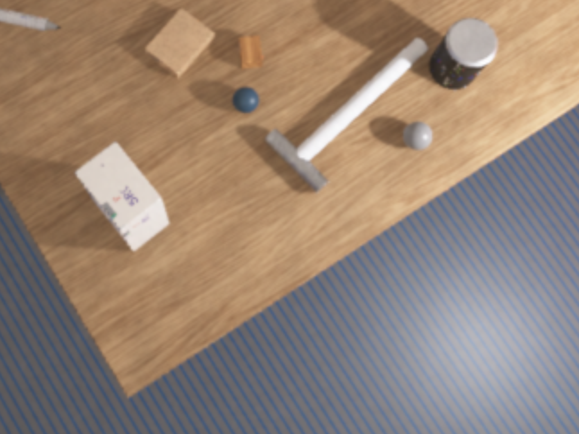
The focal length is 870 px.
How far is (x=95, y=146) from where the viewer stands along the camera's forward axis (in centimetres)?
126.8

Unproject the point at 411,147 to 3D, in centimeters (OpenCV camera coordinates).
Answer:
(17.9, -10.2, 128.4)

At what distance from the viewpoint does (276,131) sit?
1269 millimetres

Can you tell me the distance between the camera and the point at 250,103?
1.262m

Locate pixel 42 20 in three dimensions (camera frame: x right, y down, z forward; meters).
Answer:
(-0.374, -0.296, 1.279)

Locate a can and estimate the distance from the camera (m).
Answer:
[463,52], 1.224 m

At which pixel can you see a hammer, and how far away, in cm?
[339, 119], 127.9 cm

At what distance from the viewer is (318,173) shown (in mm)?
1263

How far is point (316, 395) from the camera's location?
1.878 m

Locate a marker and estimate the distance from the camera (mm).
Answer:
[9, 17], 1276 mm

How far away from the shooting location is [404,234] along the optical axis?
6.429 feet

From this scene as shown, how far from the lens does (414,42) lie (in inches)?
51.76

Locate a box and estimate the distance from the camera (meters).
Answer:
(180, 43), 1.286 meters

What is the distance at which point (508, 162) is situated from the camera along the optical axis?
6.597 feet
